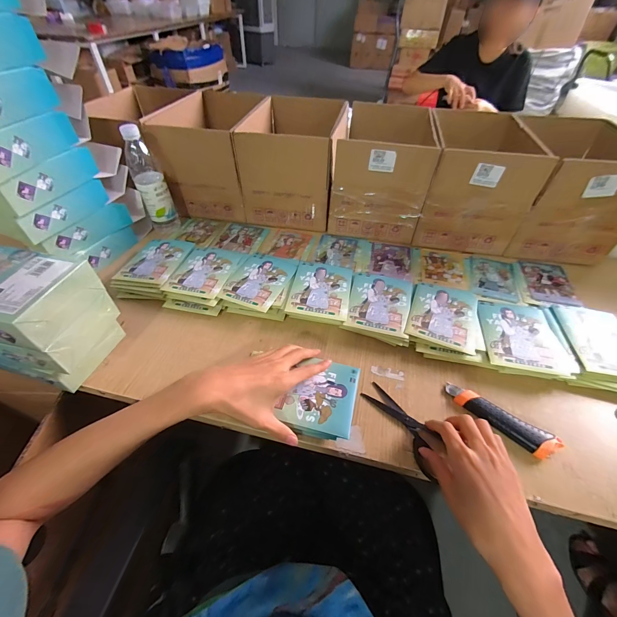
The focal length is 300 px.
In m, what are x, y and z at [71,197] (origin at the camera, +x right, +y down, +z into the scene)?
(-0.428, -0.200, 0.536)

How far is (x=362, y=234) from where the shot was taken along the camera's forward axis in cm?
71.1

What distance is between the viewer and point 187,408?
0.33 metres

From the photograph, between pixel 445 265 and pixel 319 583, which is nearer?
pixel 319 583

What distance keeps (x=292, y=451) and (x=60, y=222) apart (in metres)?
0.60

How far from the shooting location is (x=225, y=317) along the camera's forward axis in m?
0.55

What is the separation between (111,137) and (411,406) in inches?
29.42

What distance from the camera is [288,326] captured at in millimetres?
535

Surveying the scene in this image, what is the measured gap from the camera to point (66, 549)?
48.8 centimetres

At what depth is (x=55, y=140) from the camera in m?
0.49

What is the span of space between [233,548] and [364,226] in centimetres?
66.8

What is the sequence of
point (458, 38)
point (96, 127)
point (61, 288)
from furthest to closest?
point (458, 38)
point (96, 127)
point (61, 288)

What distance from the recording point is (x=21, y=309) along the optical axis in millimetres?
334

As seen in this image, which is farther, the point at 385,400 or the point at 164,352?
the point at 164,352

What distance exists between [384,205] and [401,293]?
0.22 metres

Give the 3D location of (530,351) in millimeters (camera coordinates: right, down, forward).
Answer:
(347, 68, 464)

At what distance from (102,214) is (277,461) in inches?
23.77

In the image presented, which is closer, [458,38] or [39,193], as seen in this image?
[39,193]

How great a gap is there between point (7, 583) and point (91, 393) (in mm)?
232

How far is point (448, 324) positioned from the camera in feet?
1.64

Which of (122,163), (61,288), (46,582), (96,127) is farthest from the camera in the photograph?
(122,163)

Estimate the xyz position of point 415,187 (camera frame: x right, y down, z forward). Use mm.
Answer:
(218, -246, 603)

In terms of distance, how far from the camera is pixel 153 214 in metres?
0.68
